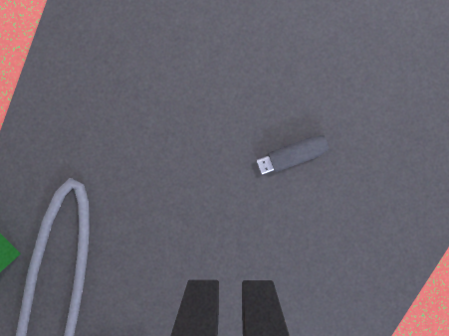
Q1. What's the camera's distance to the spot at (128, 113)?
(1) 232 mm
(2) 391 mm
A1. 1

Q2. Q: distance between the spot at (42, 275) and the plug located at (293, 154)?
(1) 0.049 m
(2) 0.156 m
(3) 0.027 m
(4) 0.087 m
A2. 2

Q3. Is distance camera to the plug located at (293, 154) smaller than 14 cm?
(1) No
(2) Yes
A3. 1

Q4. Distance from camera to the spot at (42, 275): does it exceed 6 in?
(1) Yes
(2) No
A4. 1

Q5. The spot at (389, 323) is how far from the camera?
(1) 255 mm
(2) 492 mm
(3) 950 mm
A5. 1

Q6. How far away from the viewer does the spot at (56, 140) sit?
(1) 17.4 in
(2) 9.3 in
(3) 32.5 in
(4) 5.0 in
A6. 2

